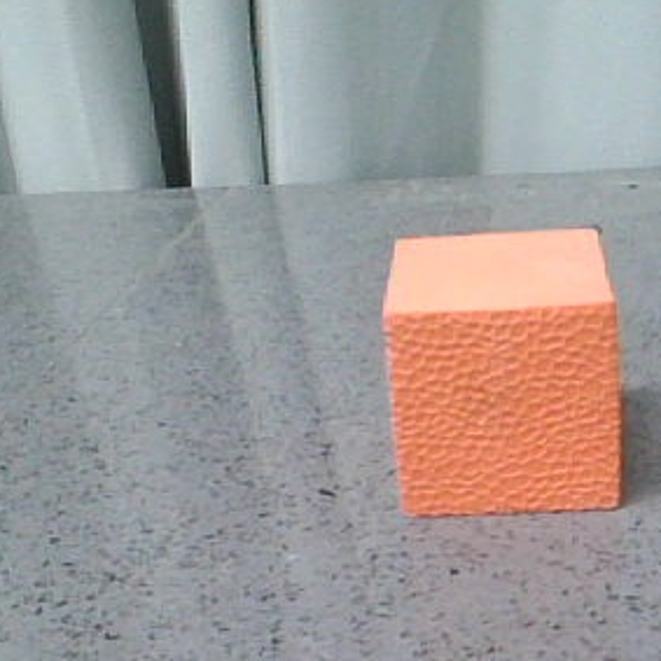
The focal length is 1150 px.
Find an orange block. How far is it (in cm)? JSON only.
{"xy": [501, 400], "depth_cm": 29.6}
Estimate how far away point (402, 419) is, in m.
0.300
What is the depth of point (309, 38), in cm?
61.0
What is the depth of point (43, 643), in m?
0.273
